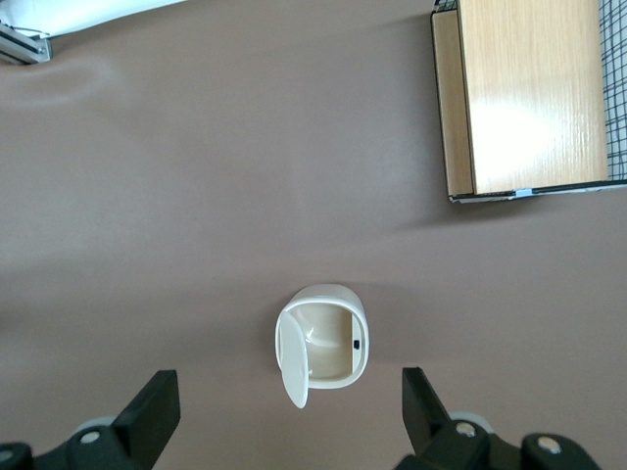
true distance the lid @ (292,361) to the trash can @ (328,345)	12 centimeters
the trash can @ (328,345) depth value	65 centimeters
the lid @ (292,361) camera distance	54 centimeters
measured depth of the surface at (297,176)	66 centimeters
